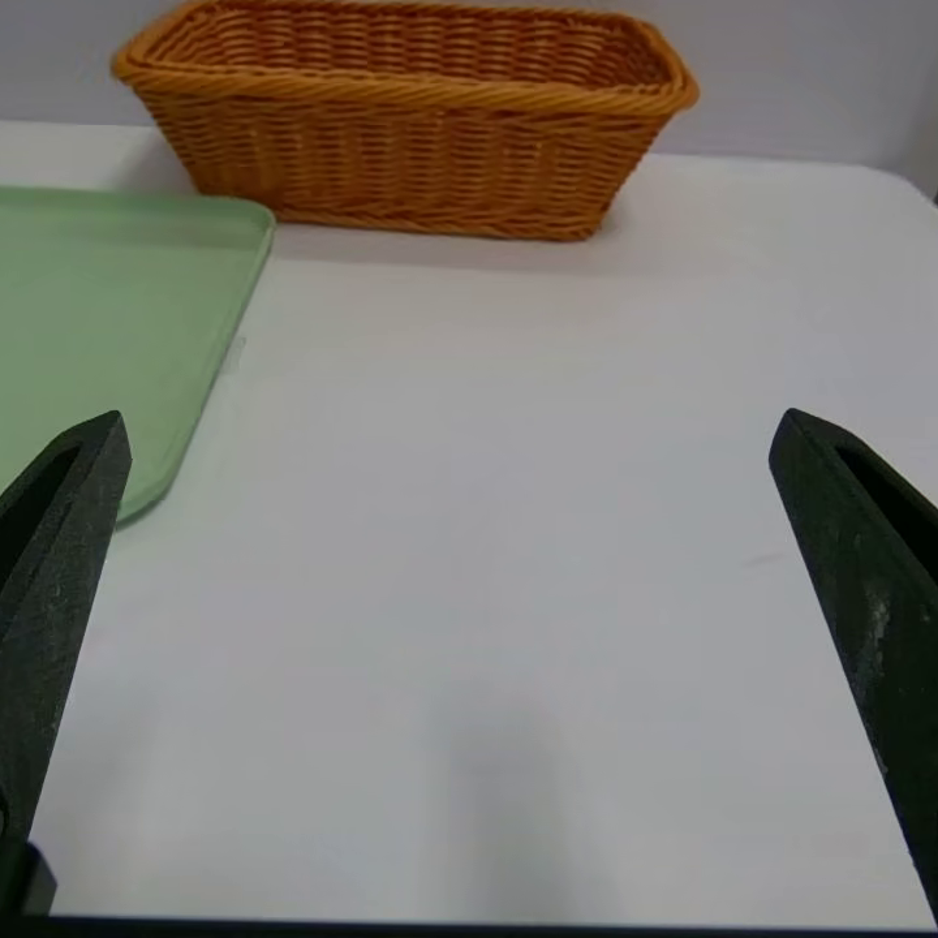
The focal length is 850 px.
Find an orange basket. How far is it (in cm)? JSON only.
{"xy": [405, 116], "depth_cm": 40.8}
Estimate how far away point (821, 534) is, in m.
0.104
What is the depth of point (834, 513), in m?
0.101
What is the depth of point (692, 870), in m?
0.195
